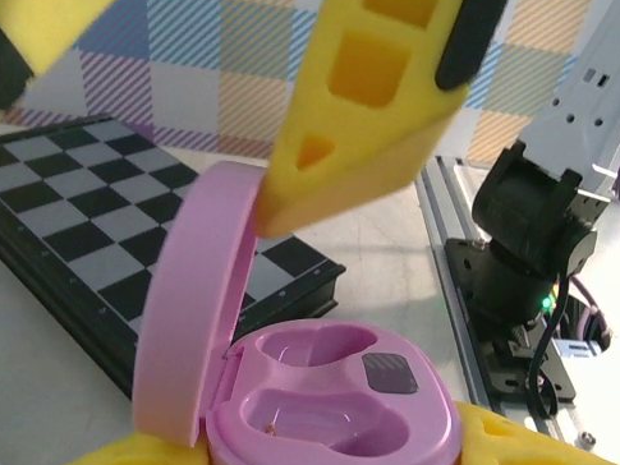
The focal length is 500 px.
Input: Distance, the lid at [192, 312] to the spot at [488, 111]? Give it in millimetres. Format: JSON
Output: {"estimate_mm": 682}
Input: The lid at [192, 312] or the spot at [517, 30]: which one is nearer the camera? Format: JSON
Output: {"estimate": "lid at [192, 312]"}
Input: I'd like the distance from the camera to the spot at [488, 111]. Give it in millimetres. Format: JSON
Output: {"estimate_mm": 671}
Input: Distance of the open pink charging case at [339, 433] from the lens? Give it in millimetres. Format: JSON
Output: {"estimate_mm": 72}
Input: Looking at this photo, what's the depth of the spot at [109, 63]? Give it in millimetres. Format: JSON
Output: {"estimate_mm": 655}
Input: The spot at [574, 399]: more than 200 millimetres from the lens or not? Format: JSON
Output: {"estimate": true}
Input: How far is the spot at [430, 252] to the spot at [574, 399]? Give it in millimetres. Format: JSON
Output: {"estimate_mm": 194}
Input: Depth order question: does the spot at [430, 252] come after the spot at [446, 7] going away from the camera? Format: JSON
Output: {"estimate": true}
